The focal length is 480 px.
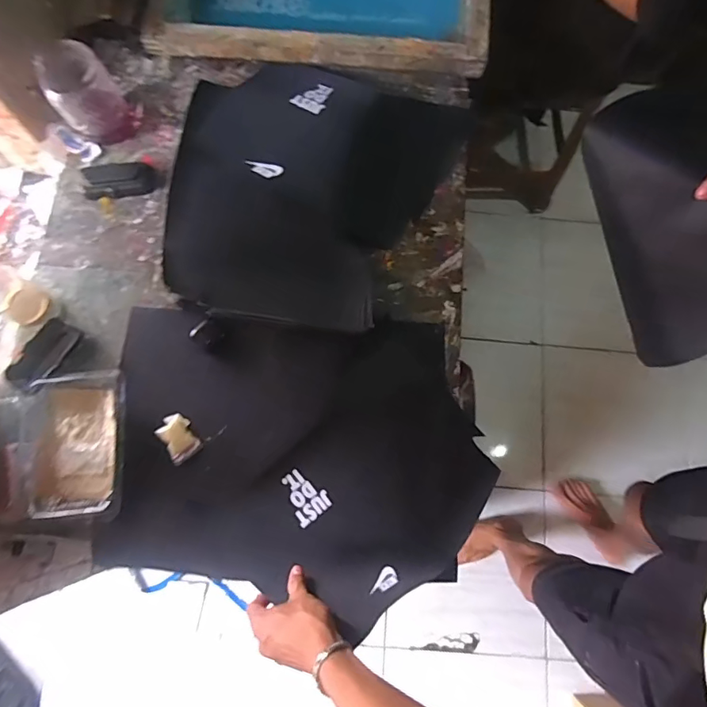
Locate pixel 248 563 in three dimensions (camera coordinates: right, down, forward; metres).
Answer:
(-0.128, 0.257, 0.592)

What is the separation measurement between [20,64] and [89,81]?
0.377 ft

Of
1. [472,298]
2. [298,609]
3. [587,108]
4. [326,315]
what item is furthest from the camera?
[472,298]

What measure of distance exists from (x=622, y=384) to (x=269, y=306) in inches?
41.08

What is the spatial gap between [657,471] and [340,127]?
1154 millimetres

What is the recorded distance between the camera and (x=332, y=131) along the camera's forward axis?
765 mm

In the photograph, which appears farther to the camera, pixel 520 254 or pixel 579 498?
pixel 520 254

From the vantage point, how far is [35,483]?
2.009 ft

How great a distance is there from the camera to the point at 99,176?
0.73m

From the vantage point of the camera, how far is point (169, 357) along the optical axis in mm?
676

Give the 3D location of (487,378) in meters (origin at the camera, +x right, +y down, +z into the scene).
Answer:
(0.363, 0.067, 1.310)

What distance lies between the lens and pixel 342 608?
1.846 ft

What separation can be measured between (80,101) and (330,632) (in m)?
0.76

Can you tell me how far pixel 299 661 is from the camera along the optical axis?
0.48 metres

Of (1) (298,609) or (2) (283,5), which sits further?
(2) (283,5)

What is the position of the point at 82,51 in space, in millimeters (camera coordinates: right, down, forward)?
(-379, -421, 676)

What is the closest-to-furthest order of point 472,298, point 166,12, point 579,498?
point 166,12 → point 579,498 → point 472,298

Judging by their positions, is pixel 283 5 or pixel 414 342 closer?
pixel 414 342

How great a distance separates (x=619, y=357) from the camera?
129.0cm

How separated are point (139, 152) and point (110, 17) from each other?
0.26 m

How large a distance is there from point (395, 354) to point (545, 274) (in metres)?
0.80

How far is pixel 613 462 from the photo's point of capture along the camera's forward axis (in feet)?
4.19

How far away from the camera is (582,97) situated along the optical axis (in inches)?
39.79
